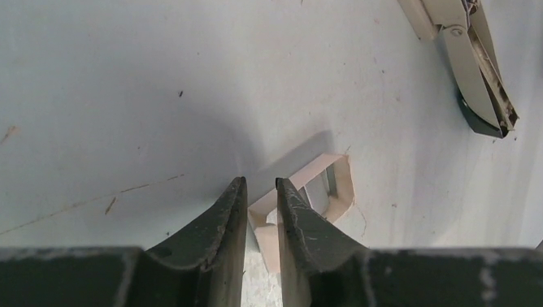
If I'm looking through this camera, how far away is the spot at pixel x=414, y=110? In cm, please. 24.1
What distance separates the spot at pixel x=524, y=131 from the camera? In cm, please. 42.6
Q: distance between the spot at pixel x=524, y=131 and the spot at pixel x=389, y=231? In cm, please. 29.4
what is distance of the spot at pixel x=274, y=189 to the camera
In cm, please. 16.7
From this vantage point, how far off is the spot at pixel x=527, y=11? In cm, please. 34.7
